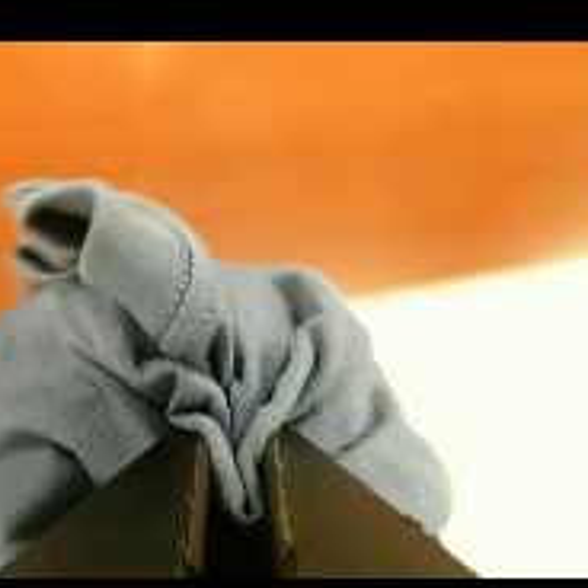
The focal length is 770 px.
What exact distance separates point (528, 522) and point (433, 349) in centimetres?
15.0

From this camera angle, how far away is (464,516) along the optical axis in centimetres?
57.7

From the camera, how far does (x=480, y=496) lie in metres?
0.593

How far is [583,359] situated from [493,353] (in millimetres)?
88

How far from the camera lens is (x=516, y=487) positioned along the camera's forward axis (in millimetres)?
605

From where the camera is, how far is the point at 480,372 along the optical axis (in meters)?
0.630

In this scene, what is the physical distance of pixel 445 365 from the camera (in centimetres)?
62.0

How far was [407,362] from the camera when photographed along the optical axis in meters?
0.613

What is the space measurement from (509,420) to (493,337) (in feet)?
0.231

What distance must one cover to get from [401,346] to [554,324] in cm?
14.7

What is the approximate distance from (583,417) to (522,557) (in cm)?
13.8

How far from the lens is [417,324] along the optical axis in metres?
0.629

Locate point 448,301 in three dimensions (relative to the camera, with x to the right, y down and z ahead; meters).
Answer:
(0.130, 0.007, 0.655)

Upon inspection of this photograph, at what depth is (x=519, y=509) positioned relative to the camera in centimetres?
59.7

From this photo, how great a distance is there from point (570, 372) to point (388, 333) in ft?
0.547

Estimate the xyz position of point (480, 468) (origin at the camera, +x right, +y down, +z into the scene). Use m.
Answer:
(0.146, 0.136, 0.604)

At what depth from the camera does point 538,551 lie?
0.586 metres

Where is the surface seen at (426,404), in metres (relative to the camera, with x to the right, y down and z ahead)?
(0.103, 0.086, 0.600)
